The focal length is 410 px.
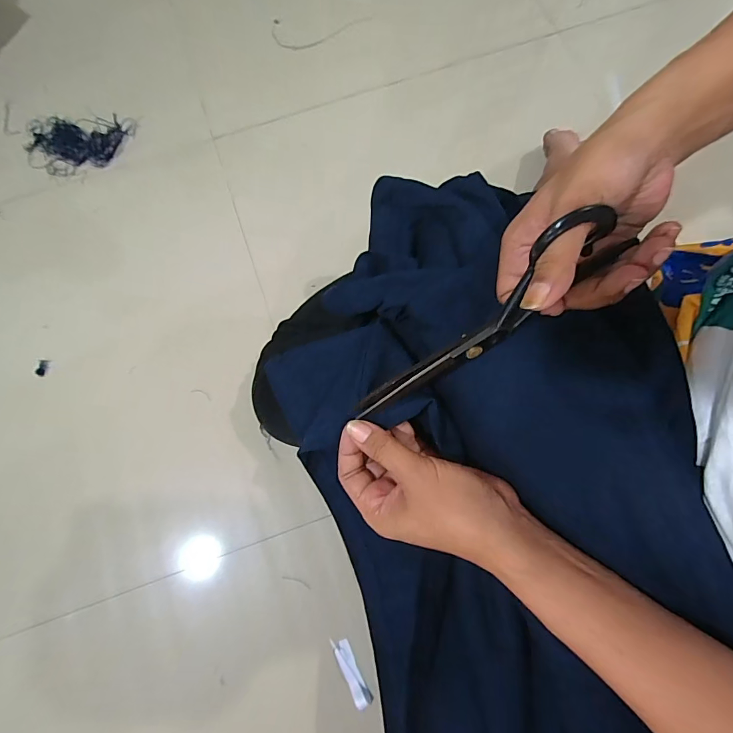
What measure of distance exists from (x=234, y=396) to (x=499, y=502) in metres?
0.384

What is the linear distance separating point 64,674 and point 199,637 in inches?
6.10

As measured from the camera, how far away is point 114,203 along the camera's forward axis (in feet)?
2.052

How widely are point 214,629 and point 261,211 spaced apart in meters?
0.561

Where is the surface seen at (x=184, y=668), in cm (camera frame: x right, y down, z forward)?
(-20.9, 34.6, 47.0)

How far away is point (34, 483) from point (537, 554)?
599 millimetres

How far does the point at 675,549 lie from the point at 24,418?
0.722 meters

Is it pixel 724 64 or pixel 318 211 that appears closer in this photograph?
pixel 724 64

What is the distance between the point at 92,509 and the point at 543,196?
609 millimetres

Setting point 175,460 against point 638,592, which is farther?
point 175,460

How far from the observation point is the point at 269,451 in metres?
0.532

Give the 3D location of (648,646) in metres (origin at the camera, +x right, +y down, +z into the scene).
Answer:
(0.172, 0.171, 0.249)

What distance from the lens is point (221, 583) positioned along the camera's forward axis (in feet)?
1.620

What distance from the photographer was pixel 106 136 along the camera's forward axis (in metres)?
0.627

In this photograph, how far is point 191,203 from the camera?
625 mm

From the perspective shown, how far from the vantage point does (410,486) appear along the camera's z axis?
29.3cm

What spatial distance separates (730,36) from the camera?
259mm

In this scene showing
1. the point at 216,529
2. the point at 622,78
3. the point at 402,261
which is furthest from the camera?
the point at 622,78

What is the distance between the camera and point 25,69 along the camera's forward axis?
0.673m

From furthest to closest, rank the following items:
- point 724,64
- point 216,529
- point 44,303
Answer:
1. point 44,303
2. point 216,529
3. point 724,64

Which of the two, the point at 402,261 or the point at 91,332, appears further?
the point at 91,332

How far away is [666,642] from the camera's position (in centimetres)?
25.6

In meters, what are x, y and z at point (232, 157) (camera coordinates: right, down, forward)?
(-0.209, -0.326, 0.638)
